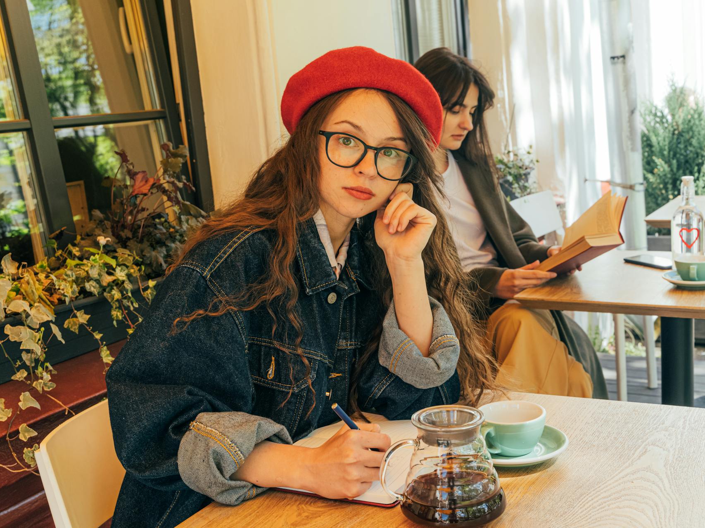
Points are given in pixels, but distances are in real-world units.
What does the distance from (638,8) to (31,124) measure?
15.2 feet

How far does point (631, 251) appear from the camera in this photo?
276 cm

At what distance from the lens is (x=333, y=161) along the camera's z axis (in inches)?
52.1

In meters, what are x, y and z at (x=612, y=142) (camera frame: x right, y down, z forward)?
(1.69, -0.79, 4.40)

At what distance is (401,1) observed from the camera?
11.9ft

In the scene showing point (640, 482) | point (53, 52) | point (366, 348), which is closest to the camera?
point (640, 482)

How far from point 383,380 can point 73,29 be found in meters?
1.53

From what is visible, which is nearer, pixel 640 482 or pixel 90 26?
pixel 640 482

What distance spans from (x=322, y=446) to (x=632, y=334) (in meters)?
4.31

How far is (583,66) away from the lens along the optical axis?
4.41 metres

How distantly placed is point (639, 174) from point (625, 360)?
126 centimetres

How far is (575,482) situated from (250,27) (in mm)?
1810

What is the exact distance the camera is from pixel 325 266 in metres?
1.30

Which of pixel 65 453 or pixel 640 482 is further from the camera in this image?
pixel 65 453

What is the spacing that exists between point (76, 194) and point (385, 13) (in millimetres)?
1598

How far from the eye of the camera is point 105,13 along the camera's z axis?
2146 millimetres

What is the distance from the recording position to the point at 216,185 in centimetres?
242

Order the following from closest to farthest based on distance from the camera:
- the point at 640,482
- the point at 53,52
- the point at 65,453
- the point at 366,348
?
the point at 640,482 → the point at 65,453 → the point at 366,348 → the point at 53,52

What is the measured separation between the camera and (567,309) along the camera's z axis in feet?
6.86

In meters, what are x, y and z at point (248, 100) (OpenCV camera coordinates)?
(-0.35, -0.56, 2.29)

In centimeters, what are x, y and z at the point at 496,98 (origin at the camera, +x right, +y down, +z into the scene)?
(92, -106, 432)

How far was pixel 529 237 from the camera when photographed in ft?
9.68

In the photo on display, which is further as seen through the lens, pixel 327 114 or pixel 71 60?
pixel 71 60
